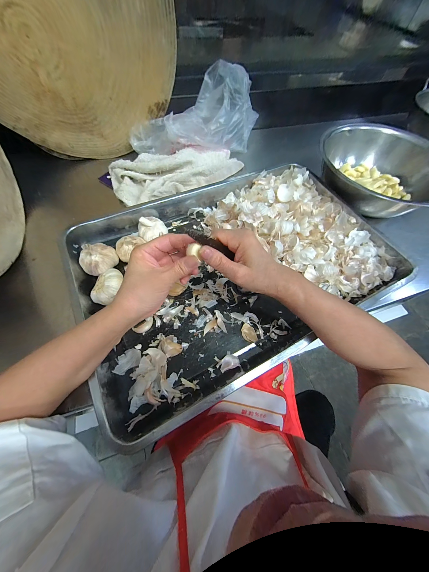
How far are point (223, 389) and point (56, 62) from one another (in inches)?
26.10

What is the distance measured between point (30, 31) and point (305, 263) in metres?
0.646

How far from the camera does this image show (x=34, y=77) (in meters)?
0.373

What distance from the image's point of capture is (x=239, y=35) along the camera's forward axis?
1577 mm

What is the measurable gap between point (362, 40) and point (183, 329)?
2160mm

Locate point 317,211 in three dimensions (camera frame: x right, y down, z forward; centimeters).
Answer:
(23.2, -16.8, 42.7)

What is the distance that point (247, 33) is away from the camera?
155.5 cm

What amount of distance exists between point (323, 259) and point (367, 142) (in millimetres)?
373

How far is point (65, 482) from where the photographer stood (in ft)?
0.563

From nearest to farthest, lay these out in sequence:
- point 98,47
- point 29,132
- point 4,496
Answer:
point 4,496 → point 98,47 → point 29,132

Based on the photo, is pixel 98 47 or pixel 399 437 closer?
pixel 399 437

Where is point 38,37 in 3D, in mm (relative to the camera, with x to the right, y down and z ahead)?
(-313, -441, 334)

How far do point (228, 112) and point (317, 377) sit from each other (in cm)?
118.9

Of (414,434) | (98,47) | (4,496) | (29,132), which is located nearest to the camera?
(4,496)

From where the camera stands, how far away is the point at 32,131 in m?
0.436

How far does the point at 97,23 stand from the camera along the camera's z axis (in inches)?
13.37

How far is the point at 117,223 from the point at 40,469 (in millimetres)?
392

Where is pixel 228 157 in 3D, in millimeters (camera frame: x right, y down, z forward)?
(37, -351, 515)

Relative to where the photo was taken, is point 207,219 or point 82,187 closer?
point 207,219

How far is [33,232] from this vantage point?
0.414 meters

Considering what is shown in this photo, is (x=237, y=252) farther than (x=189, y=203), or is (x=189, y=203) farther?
(x=189, y=203)

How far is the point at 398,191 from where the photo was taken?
1.564 feet

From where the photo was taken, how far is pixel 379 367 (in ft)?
0.807
